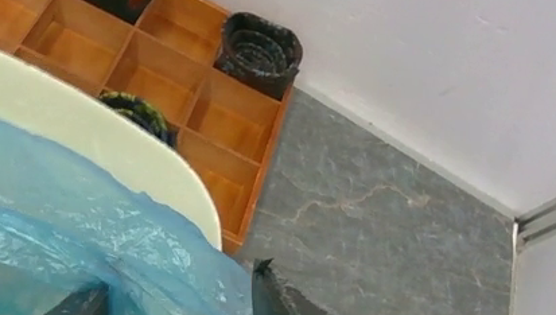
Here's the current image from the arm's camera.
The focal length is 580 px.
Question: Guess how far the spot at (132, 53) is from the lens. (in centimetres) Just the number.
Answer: 58.7

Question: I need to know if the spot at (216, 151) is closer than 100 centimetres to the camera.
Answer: yes

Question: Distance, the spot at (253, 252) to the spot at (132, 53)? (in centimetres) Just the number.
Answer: 23.5

